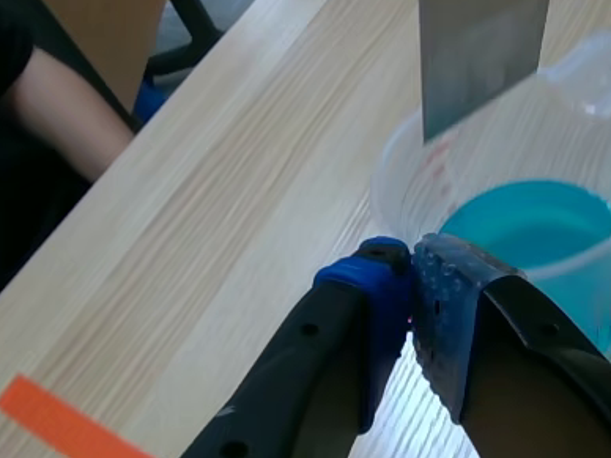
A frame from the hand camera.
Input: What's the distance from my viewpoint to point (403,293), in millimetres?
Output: 104 millimetres
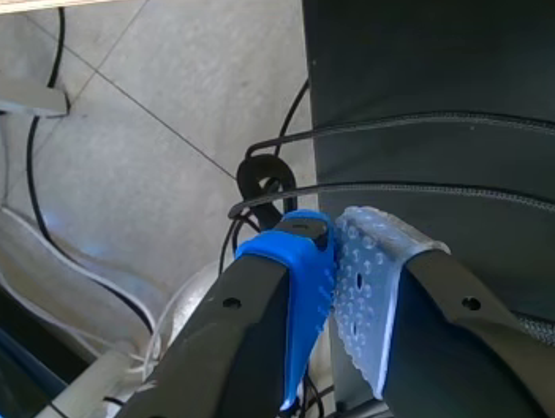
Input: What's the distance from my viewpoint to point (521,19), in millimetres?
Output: 333 millimetres
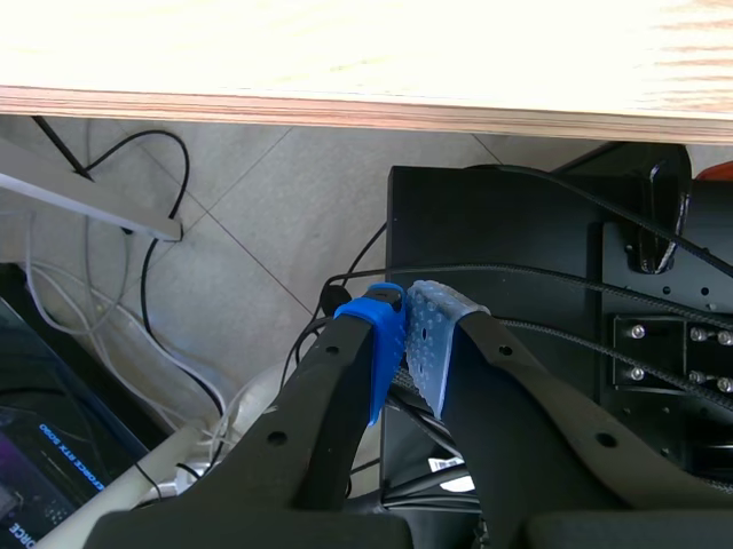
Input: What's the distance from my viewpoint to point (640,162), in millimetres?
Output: 339 millimetres
